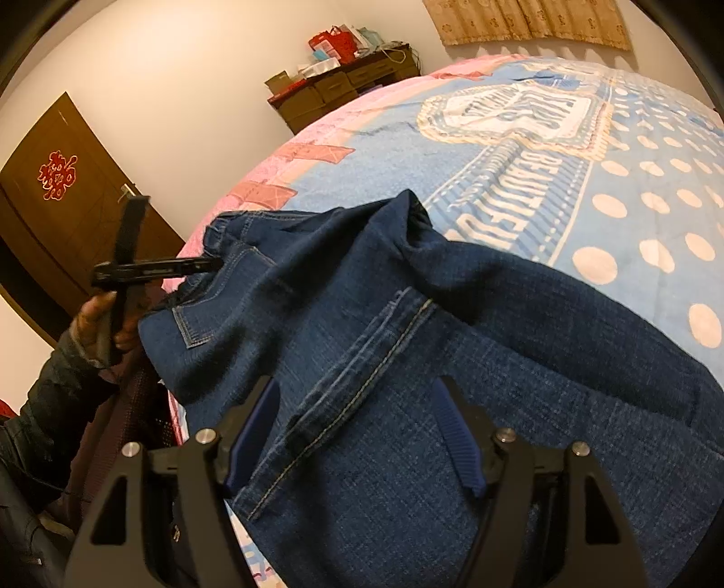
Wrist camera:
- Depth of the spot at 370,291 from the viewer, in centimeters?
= 15.4
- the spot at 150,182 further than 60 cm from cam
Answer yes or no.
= Yes.
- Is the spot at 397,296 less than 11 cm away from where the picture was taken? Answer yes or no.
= No.
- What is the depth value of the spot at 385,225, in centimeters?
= 15.0
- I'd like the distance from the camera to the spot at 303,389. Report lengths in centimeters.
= 14.9
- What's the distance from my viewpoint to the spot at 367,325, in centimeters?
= 14.6
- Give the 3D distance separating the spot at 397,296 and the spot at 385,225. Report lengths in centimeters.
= 4.1
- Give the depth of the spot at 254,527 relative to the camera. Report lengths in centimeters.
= 11.0
